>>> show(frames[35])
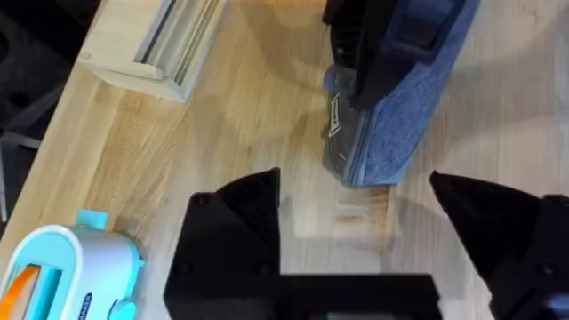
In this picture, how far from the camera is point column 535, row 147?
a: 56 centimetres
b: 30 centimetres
b
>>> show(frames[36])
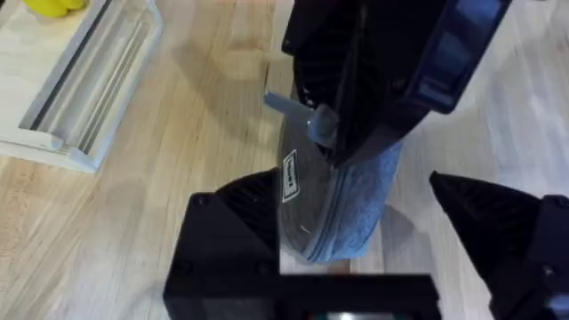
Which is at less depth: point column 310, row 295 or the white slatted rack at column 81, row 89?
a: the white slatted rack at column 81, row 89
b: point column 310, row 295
b
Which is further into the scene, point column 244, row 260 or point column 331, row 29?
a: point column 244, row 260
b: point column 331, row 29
b
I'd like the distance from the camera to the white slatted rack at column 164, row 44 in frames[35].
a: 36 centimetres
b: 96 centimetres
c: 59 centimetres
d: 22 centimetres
a
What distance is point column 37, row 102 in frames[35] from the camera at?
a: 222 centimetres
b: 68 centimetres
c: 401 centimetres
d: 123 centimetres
d
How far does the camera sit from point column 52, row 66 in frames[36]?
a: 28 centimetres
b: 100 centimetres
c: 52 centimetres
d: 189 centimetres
a
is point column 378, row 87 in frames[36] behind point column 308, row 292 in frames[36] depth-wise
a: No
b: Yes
b
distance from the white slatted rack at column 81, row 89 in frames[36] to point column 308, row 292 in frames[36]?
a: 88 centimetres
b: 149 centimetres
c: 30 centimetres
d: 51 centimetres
c
